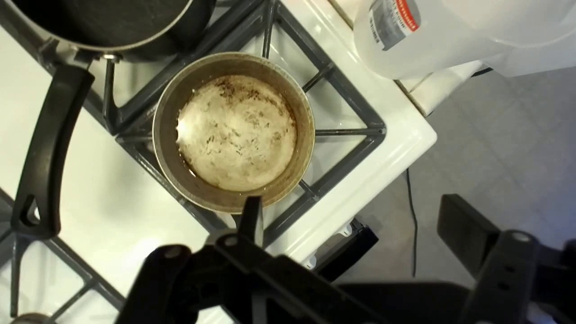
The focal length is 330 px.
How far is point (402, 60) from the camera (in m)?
0.355
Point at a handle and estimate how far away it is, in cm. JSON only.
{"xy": [41, 178], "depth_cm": 27.1}
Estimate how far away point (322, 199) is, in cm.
42.9
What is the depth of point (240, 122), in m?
0.384
